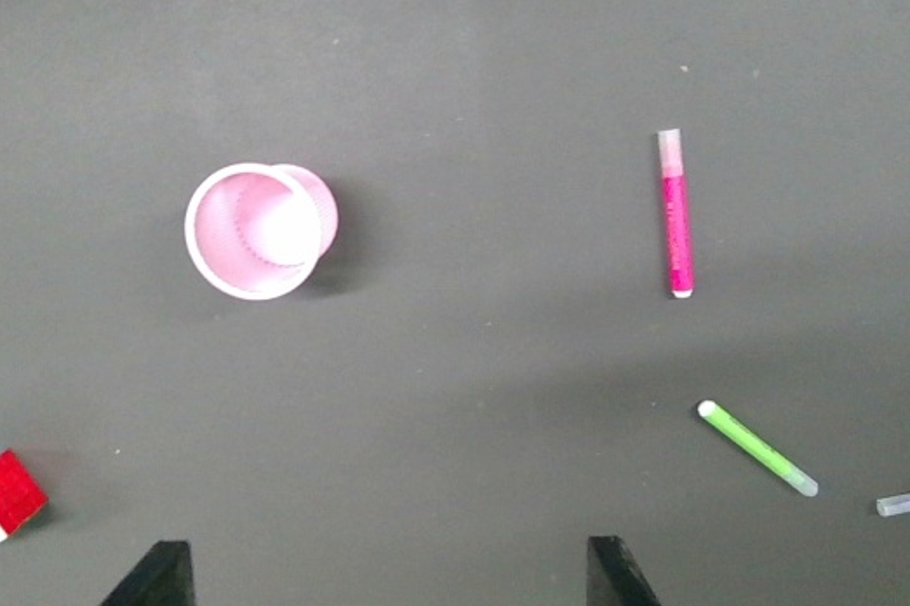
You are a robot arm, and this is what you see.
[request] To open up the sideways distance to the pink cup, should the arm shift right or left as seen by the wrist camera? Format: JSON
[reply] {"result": "right"}
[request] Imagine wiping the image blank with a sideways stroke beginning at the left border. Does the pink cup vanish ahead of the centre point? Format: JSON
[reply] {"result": "yes"}
